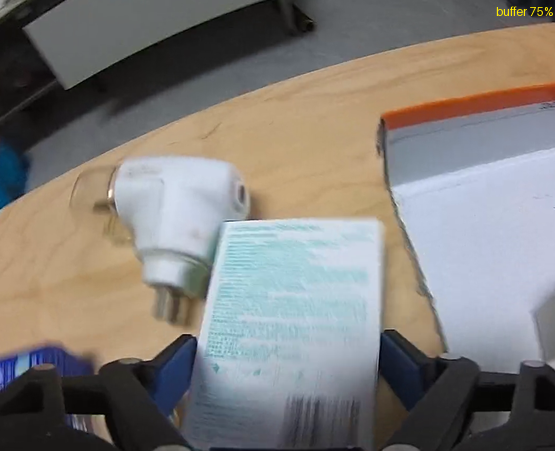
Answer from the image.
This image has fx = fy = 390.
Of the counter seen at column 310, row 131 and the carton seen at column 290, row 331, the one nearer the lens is the carton.
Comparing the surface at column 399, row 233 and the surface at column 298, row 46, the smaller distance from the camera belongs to the surface at column 399, row 233.
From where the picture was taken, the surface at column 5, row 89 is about 904mm away.
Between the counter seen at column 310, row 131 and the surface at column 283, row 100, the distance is 40mm.
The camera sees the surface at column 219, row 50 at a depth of 1086mm.
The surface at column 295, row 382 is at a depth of 108mm.
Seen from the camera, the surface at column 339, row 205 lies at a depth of 204mm.
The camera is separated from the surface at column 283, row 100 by 264mm.
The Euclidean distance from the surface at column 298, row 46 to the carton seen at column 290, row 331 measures 1042mm.
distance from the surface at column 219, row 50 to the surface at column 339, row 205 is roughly 1043mm
